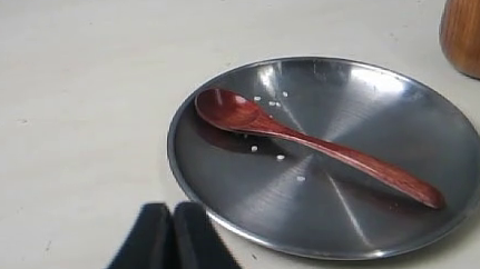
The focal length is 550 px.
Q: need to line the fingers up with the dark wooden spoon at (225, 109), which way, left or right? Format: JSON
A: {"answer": "right"}
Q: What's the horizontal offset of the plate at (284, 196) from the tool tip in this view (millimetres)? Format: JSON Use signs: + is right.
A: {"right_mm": 73}
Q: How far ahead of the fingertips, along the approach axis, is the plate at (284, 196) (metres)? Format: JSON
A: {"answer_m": 0.200}
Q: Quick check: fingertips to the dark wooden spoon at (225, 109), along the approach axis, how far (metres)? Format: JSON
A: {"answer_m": 0.278}
